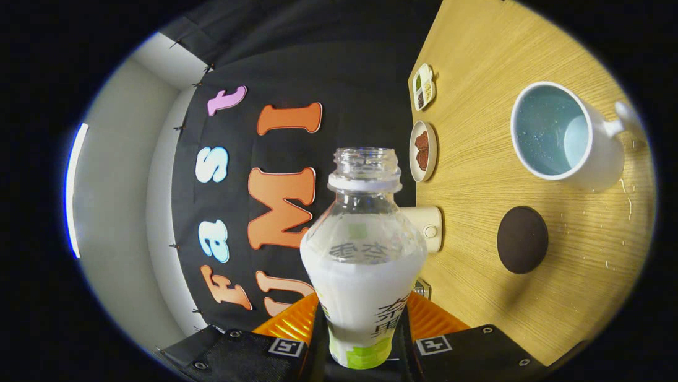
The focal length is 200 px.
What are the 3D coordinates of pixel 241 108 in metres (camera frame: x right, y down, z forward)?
(-0.505, -0.487, 0.868)

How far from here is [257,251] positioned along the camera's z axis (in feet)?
2.581

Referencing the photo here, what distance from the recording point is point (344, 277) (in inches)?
2.85

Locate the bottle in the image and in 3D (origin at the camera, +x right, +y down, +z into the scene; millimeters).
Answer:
[362,265], at (9, 32, 72)

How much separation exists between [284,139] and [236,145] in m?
0.260

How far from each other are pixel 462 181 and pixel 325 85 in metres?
0.752

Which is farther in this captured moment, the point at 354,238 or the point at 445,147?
the point at 445,147

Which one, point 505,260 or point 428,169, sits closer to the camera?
point 505,260

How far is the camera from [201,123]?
0.924 meters

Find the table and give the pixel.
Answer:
(492, 54)

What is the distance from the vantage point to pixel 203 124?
0.918m

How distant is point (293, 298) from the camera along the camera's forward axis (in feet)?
2.452

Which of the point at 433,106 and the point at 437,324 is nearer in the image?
the point at 437,324

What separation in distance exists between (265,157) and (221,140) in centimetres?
32.1

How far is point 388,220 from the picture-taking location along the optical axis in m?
0.084

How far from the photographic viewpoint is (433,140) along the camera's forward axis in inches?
18.68

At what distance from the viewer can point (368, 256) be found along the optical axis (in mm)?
74

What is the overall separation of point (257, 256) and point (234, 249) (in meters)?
0.129

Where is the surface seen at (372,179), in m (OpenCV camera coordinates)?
(0.014, -0.006, 0.082)
